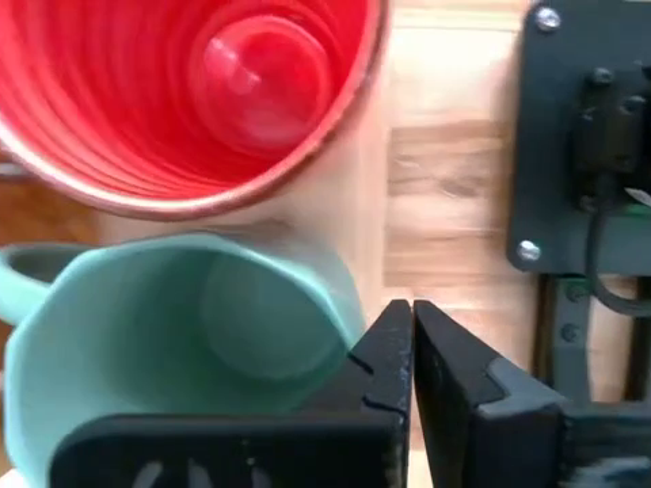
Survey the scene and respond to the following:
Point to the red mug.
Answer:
(171,95)

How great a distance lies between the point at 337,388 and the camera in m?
0.064

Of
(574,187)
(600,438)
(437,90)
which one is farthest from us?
(437,90)

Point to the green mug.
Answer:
(185, 340)

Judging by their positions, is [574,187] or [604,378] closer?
[574,187]

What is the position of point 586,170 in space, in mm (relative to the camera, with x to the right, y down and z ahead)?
(108, -31, 172)

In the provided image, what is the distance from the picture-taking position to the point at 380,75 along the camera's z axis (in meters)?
0.222

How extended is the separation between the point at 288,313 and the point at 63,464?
171 millimetres

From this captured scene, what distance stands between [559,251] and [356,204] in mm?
104

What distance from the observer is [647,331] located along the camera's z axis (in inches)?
8.45

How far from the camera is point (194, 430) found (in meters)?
0.036

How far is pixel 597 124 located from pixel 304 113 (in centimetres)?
12.1

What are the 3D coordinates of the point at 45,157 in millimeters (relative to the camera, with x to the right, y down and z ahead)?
(-55, -17, 92)

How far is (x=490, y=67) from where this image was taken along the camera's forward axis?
0.706 feet

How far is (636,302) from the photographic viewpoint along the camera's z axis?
0.192 meters

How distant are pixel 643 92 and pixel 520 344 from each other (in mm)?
144

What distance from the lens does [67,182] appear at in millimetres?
91

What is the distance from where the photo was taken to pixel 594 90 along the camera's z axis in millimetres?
183

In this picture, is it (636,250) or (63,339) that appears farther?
(636,250)
